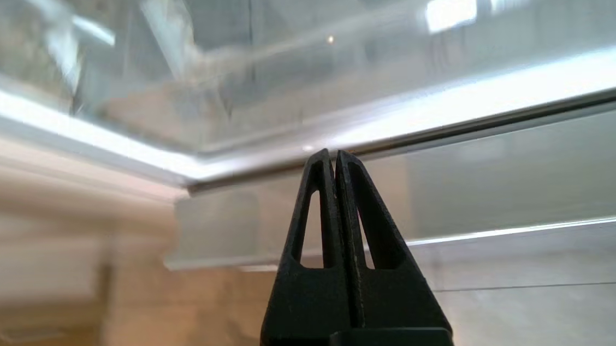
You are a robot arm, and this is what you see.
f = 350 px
Camera-to-surface at 428,228 range? I need it in m.
Answer:
Approximately 0.202 m.
How far off is the surface at 539,327 from whoever took this picture? I need it in m.
Answer:
Approximately 0.796 m.
how far is the surface at 233,333 from the surface at 458,191 in real life
I need it in m.
Answer:
Approximately 1.090 m.
What is the distance between the camera and the surface at 554,313? I need it in m.
Answer:
Approximately 0.790 m.
Along the viewing direction, how far away is the surface at 56,318? I need it in m.
Answer:
Approximately 1.146 m.
closer one? the surface at 233,333 / the surface at 507,151
Answer:
The surface at 507,151.
Checking: how far is the surface at 458,191 from my camera right now? I need it in m.
Answer:
Approximately 0.200 m.
Between the surface at 428,228 and the surface at 539,327, how far is it? I need it in m.
Answer:
Approximately 0.813 m.
